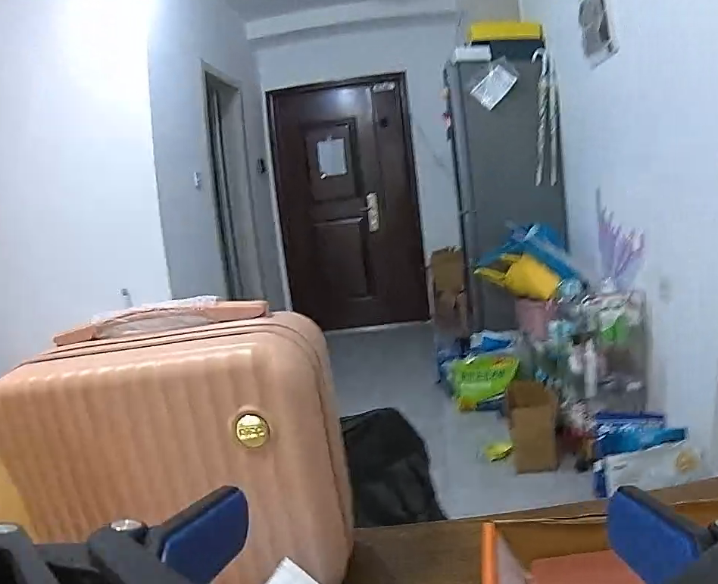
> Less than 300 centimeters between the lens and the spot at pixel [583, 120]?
Yep.
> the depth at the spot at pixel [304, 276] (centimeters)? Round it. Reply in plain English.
Measured from the camera, the spot at pixel [304, 276] is 479 centimeters away.
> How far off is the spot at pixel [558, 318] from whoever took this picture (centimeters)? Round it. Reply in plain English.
The range from the camera to the spot at pixel [558, 318] is 223 centimeters.
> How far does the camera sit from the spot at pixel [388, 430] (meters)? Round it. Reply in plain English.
From the viewpoint of this photo, the spot at pixel [388, 430] is 1.11 meters away.
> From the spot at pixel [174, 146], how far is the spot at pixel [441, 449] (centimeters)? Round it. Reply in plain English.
Measured in 3D, the distance from the spot at pixel [174, 146] to the spot at pixel [441, 449] is 200 centimeters.
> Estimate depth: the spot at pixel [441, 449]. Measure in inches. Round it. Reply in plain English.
The estimated depth of the spot at pixel [441, 449] from the camera is 94 inches.
